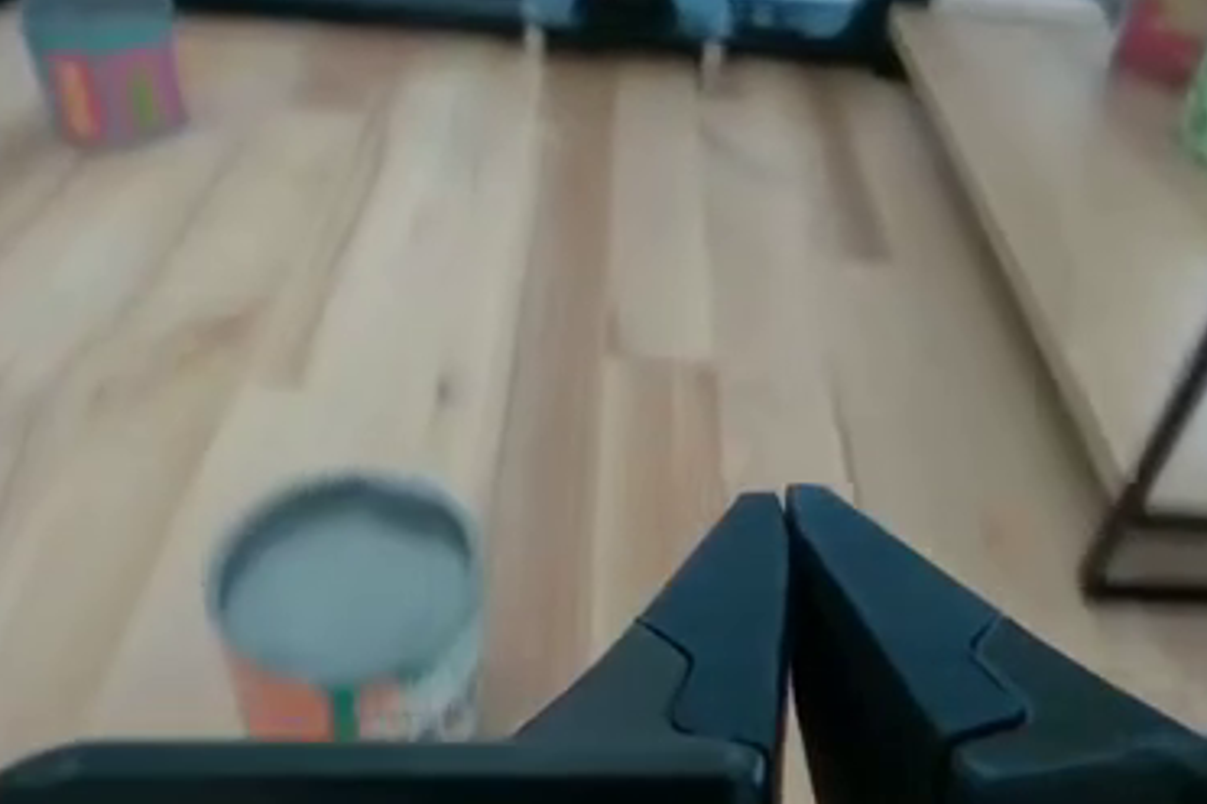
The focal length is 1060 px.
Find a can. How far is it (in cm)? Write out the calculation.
Pixel: (342, 568)
Opposite edges: (212, 607), (481, 607)
Size in the image = 481 - 212 = 269 px
Real size ~ 6.2 cm
Depth = focal length * real size / size in the image = 1060 * 6.2 / 269 = 24.4 cm
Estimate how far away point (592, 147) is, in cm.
54.7
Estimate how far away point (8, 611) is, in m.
0.299
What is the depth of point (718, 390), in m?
0.408
